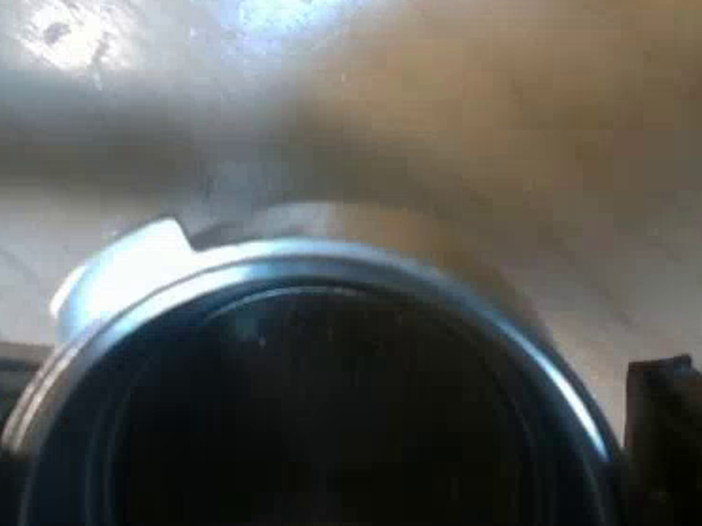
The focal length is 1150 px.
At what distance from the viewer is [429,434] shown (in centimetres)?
13.2

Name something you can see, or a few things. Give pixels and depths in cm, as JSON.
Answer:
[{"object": "holder", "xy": [300, 304], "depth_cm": 12.8}]

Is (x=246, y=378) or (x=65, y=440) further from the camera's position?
(x=246, y=378)

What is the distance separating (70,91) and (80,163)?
1.4 cm

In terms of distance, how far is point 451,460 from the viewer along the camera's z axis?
13.2cm

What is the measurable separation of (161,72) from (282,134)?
0.084 ft

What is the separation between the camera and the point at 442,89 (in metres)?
0.212

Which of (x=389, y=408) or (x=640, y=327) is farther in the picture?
(x=640, y=327)

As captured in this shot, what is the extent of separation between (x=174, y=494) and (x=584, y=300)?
11.4cm

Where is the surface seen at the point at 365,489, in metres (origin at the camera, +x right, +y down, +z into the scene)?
(0.002, 0.026, 0.134)

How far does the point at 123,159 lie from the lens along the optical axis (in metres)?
0.222

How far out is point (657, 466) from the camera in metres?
0.109

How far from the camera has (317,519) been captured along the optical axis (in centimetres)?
13.5

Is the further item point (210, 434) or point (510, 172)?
point (510, 172)

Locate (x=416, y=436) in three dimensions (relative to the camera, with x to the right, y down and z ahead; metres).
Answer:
(0.007, 0.020, 0.132)

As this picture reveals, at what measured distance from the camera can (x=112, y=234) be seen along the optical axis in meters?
0.227

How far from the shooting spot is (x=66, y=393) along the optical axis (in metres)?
0.104
